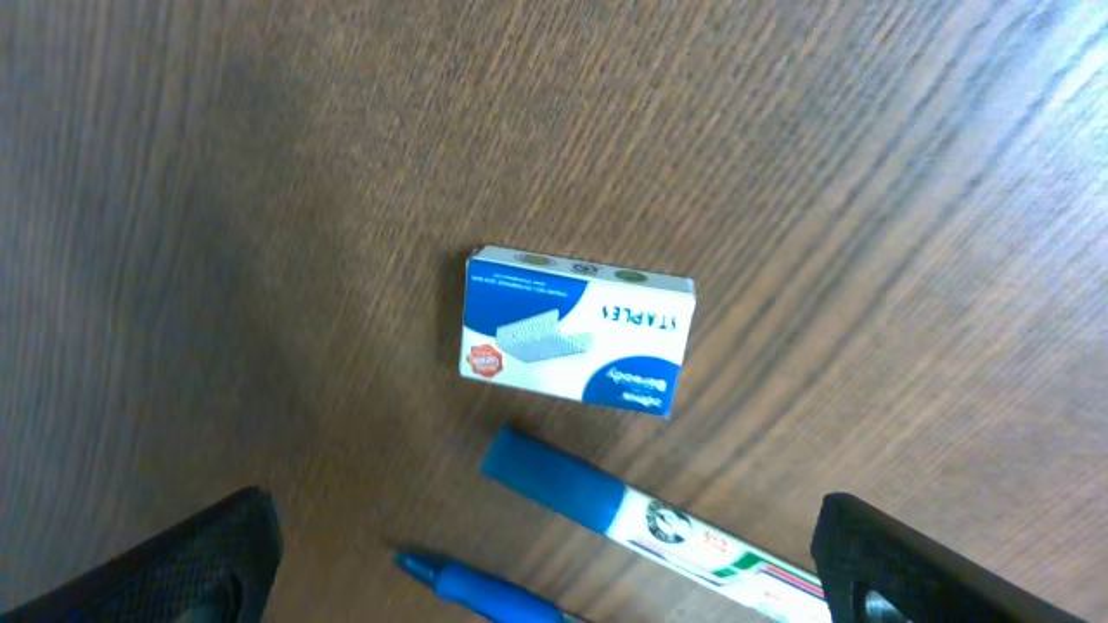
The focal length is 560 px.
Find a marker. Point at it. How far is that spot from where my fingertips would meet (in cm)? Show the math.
Where the fingertips would meet: at (547, 516), depth ≈ 9.5 cm
Marker: at (528, 466), depth ≈ 14.9 cm
Ahead = object depth − fingertip depth = 14.9 − 9.5 = 5.4 cm
Right of the fingertips ≈ -0.5 cm
Down from the fingertips ≈ 0.7 cm
Total distance = √(ahead² + right² + down²) = √(5.4² + (-0.5)² + 0.7²) = 5.5 cm
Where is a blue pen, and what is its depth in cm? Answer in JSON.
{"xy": [468, 587], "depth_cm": 17.5}
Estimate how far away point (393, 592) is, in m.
0.196
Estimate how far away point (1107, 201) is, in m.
0.113
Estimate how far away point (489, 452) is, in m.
0.151
